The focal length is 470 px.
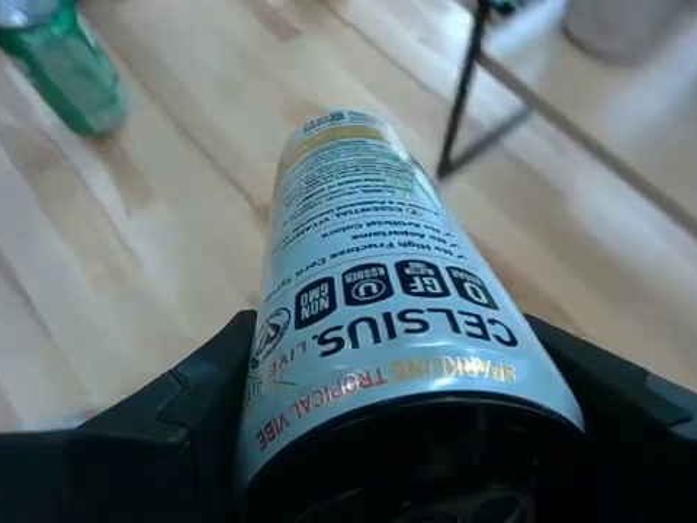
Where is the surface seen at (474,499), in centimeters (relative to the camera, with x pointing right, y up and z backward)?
(1.8, -3.4, -6.6)

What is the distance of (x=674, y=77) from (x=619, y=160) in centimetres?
7.6

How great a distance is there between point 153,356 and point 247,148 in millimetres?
201

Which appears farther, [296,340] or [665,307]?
[665,307]

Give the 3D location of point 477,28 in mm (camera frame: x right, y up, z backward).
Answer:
(78, 140, -279)

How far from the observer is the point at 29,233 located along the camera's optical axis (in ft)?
1.347

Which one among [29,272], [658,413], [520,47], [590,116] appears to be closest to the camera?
[658,413]

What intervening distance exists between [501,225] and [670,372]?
0.562 ft

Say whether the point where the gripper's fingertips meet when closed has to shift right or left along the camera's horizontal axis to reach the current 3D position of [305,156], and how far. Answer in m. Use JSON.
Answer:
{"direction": "left", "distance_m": 0.026}

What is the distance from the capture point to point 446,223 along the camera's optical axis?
4.09 inches

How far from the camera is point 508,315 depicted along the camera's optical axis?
79mm

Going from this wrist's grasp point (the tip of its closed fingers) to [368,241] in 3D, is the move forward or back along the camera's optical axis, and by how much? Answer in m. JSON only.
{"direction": "back", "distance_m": 0.020}

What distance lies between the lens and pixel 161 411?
0.064m

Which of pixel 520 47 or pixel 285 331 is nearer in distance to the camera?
pixel 285 331

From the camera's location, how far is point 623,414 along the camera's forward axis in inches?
2.63

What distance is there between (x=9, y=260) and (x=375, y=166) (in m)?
0.404

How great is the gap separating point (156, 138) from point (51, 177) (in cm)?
9.8

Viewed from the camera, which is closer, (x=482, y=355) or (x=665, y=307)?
(x=482, y=355)

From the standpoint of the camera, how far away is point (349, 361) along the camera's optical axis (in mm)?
66

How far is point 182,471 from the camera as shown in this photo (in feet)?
0.197

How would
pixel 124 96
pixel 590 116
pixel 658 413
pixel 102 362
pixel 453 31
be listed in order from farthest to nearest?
1. pixel 453 31
2. pixel 124 96
3. pixel 102 362
4. pixel 590 116
5. pixel 658 413

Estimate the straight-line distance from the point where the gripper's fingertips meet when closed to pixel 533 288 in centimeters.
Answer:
30.7

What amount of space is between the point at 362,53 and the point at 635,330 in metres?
0.366

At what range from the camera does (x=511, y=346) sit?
0.070m

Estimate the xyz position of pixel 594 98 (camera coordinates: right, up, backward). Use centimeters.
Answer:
(14.7, 9.8, -27.5)

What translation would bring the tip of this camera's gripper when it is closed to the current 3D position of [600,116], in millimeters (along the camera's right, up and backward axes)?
(134, 102, -162)

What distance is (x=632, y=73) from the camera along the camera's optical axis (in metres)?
0.282
